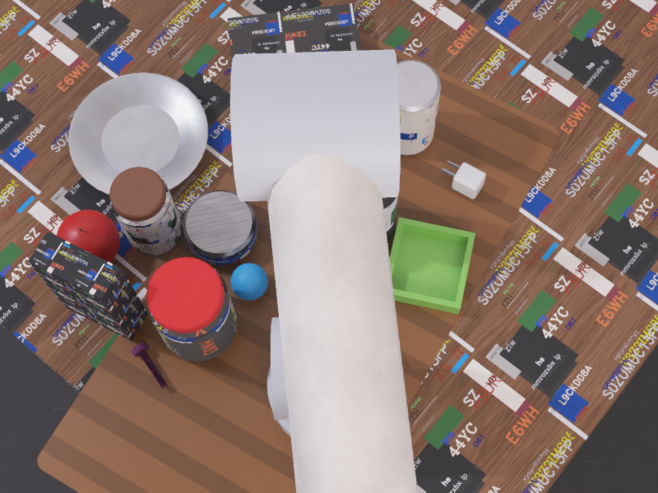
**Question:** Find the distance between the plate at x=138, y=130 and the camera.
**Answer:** about 4.5ft

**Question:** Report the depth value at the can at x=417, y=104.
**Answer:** about 4.0ft

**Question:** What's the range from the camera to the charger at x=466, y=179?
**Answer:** about 4.3ft

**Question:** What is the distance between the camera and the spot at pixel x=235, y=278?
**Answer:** about 4.1ft

